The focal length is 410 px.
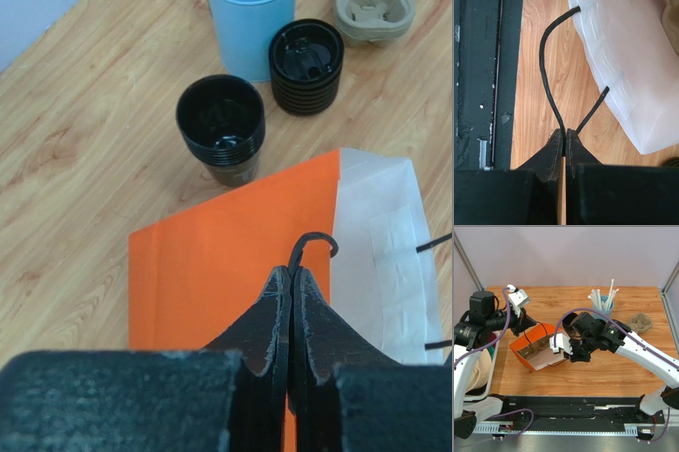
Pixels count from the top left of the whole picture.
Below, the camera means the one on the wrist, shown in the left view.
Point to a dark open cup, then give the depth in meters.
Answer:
(220, 113), 0.483 meters

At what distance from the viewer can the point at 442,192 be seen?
49.1 centimetres

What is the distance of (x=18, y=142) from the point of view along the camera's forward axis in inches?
23.30

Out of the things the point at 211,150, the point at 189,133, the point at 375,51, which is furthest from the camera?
the point at 375,51

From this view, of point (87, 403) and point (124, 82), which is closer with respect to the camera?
point (87, 403)

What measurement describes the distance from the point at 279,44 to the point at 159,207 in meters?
0.249

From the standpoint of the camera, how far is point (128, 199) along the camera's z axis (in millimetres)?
547

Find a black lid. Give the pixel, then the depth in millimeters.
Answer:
[306,62], 485 millimeters

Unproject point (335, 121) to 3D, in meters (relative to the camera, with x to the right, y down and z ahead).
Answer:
(0.150, -0.143, 0.541)

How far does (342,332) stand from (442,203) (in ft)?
1.570

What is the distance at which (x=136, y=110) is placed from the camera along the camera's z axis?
0.585 metres

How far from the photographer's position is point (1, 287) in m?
0.535

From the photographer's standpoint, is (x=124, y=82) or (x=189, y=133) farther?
(x=124, y=82)

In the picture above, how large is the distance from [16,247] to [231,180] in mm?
278

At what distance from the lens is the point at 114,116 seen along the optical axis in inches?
23.08

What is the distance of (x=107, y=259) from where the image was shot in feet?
1.730

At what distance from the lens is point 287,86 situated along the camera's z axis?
0.482m

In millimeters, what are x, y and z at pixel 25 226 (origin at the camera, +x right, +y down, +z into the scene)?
(-245, 0, 555)

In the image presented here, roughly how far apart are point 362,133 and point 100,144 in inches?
13.79
